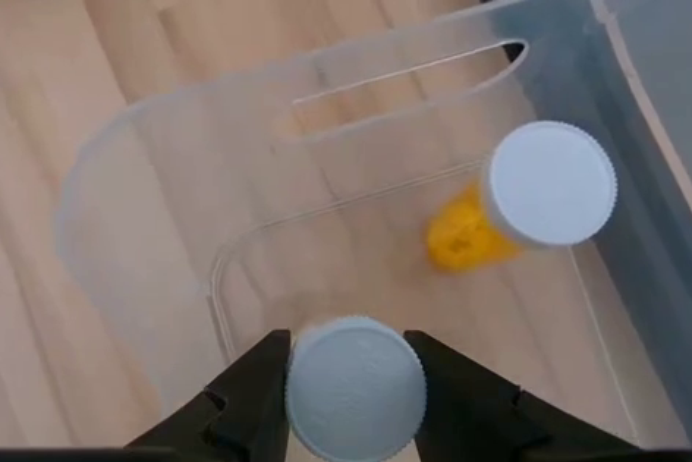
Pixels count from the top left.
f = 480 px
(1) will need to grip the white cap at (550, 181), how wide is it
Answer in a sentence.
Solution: The white cap at (550, 181) has a width of 0.026 m.
